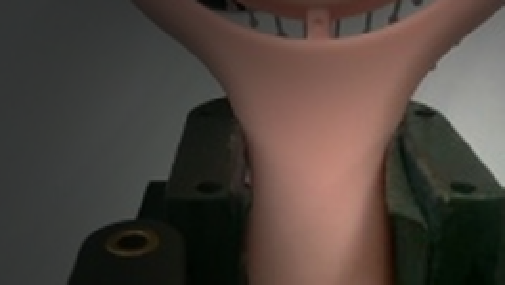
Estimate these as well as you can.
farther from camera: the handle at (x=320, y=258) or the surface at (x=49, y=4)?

the surface at (x=49, y=4)

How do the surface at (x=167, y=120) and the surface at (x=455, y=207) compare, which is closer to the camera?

the surface at (x=455, y=207)

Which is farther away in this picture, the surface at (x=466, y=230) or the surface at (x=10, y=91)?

the surface at (x=10, y=91)

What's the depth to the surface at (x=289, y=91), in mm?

~82 mm

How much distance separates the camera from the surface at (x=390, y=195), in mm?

~78 mm

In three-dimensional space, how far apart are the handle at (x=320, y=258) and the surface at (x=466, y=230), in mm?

~19 mm

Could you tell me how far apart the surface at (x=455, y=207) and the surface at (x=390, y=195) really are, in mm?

~11 mm

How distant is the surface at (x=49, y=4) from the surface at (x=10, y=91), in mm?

~56 mm

